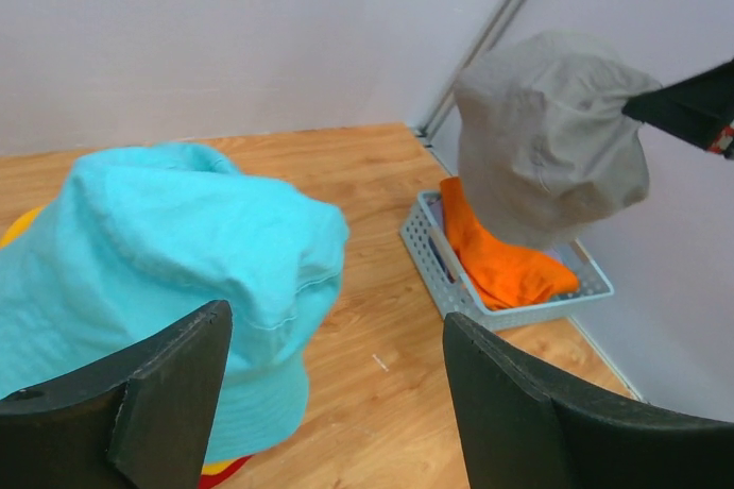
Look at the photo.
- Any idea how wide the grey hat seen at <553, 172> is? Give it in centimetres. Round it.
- 17 centimetres.
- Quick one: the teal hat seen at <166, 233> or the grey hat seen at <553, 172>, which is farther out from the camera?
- The grey hat.
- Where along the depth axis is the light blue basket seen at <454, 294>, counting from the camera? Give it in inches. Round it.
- 25 inches.
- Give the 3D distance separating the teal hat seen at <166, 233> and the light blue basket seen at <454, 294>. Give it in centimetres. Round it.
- 48 centimetres.
